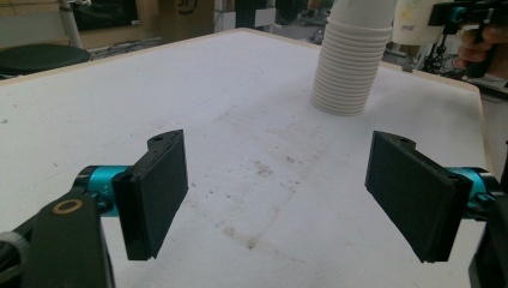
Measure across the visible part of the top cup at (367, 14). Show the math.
Actual span ≈ 6.4 cm
Opposite edges: (330, 14), (393, 14)
Span in the image = 393 - 330 = 63 px
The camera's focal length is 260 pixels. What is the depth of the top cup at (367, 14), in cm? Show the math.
Depth = focal length · actual span / span in the image = 260 · 6.4 / 63 = 26.4 cm
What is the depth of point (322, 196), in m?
0.212
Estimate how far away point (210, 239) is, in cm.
17.1
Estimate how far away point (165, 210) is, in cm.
8.5
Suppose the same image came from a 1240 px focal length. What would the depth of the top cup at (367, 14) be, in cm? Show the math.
Depth = focal length · actual span / span in the image = 1240 · 6.4 / 63 = 126.0 cm
